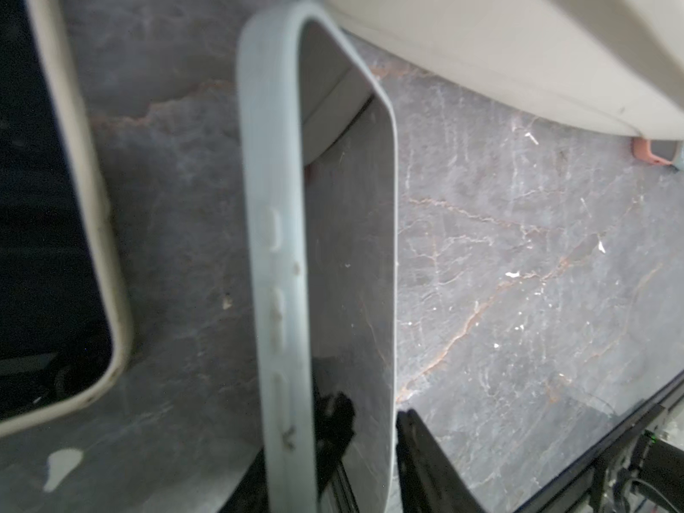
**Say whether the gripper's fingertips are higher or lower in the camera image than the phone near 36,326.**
lower

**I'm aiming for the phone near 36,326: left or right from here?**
left

